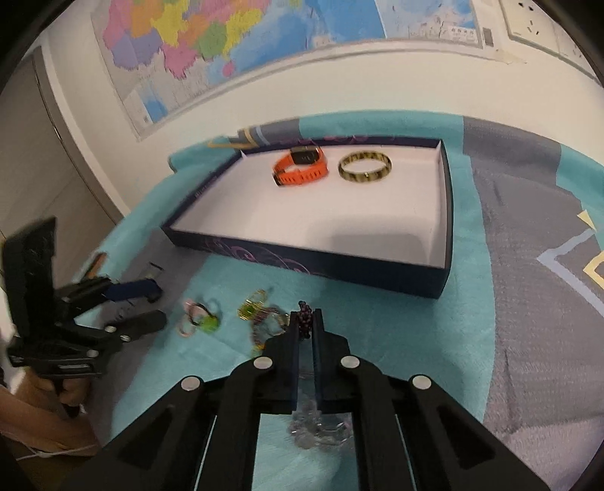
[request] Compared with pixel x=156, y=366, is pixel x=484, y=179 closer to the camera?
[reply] no
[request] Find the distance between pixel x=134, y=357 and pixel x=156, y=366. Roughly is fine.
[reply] 39 millimetres
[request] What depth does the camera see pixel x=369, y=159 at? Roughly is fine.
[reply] 253 millimetres
